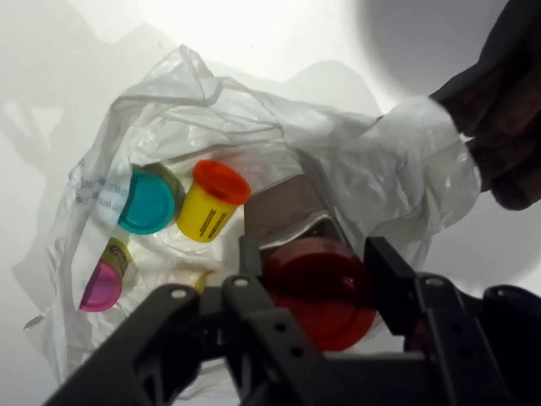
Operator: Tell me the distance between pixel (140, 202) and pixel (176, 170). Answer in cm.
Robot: 5 centimetres.
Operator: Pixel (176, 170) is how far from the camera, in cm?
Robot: 35 centimetres.
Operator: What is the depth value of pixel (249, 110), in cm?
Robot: 27 centimetres.
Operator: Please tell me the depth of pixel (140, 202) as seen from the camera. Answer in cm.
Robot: 31 centimetres.
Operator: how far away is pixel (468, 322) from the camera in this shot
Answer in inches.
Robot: 4 inches.
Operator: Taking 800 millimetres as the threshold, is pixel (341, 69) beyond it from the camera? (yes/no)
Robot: No.
